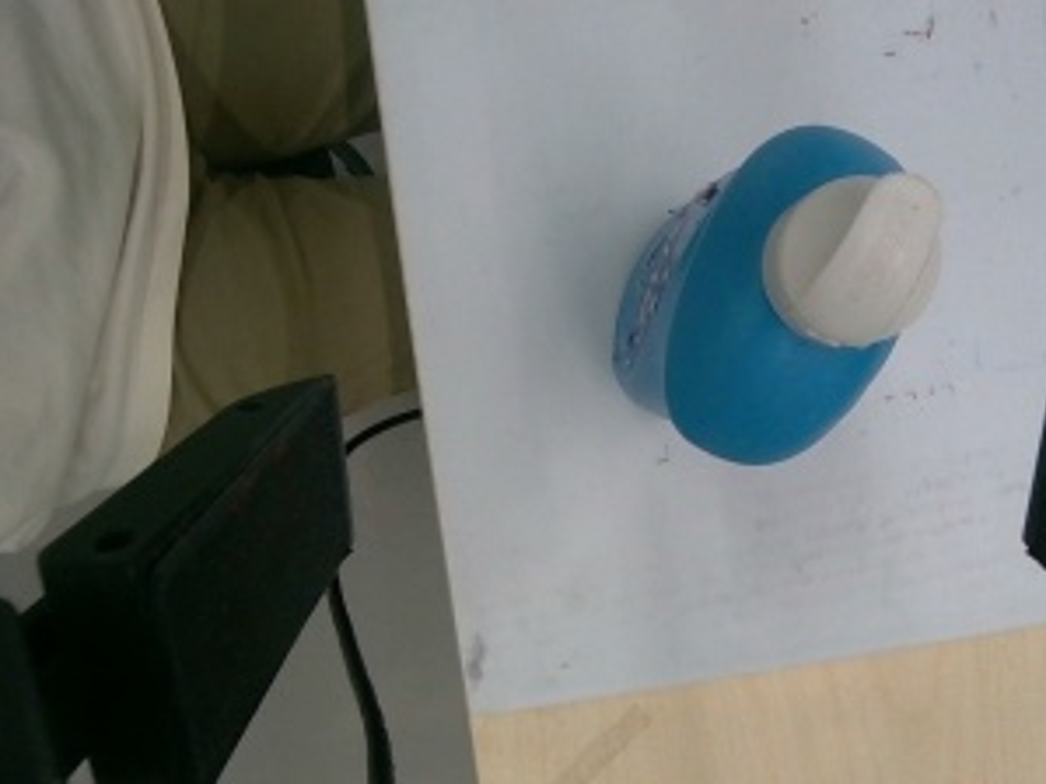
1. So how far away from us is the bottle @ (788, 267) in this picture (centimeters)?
14.6 cm from the camera.
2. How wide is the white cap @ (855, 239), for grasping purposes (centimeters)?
My estimate is 3.2 cm.
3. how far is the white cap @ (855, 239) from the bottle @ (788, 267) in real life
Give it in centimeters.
Roughly 1.4 cm in a straight line.
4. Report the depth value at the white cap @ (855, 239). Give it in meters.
It's 0.138 m away.
